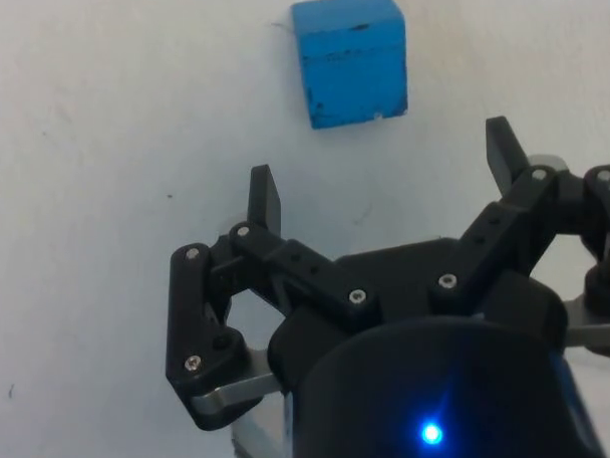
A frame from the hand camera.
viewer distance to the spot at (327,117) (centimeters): 30.6
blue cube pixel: (350,57)
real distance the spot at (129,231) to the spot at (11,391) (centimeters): 17.8
